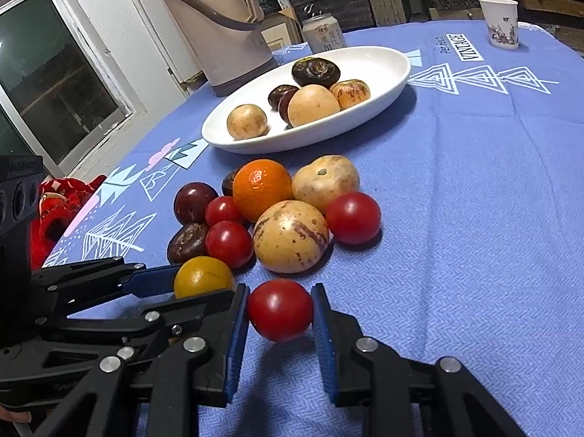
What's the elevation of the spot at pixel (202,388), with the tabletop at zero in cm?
6.7 cm
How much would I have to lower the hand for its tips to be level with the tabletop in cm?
2.1 cm
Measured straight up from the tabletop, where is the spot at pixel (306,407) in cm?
0.0 cm
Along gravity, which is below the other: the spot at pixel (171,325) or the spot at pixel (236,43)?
the spot at pixel (171,325)
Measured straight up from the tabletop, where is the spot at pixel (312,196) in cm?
2.2 cm
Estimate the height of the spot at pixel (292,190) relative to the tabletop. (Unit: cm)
2.2 cm
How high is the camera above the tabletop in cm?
12.9 cm
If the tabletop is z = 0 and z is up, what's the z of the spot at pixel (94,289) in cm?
5.3 cm
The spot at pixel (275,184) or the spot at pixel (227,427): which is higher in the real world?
the spot at pixel (275,184)
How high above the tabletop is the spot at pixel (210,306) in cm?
2.7 cm
